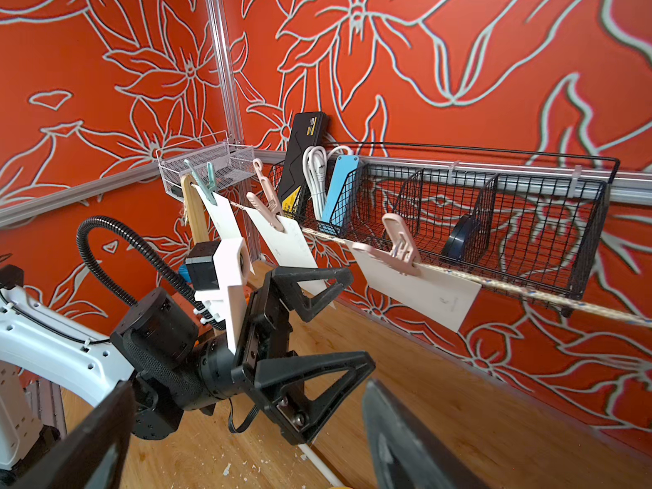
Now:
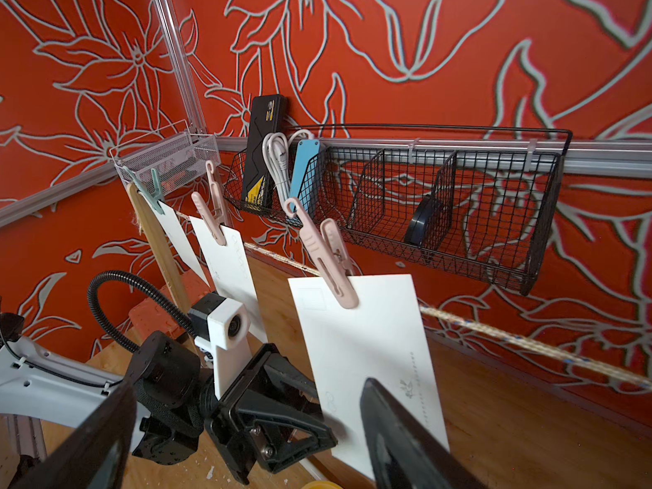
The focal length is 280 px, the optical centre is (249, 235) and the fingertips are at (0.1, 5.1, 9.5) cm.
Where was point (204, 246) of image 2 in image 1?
[262, 230]
